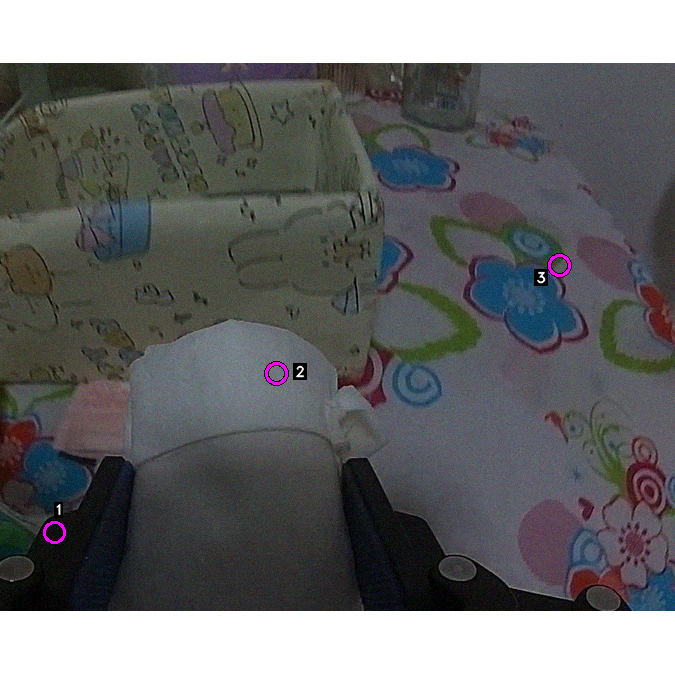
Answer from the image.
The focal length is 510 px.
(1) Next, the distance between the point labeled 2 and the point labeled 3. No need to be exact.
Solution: 28 centimetres
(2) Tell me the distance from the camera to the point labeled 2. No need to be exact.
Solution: 12 centimetres
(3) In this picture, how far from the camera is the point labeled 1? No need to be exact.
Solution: 8 centimetres
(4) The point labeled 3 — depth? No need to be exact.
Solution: 33 centimetres
